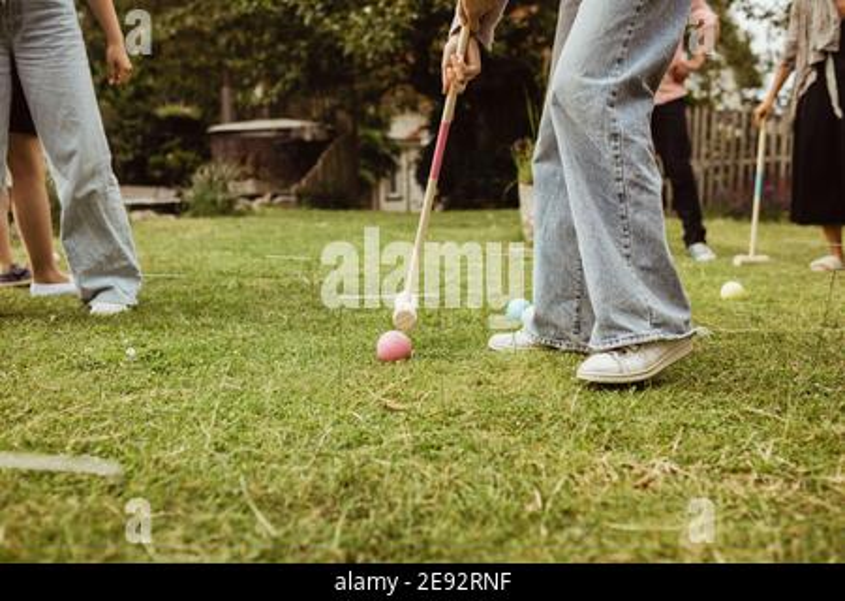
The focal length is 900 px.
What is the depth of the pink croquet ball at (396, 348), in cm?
231.2
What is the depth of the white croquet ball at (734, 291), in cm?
358.2
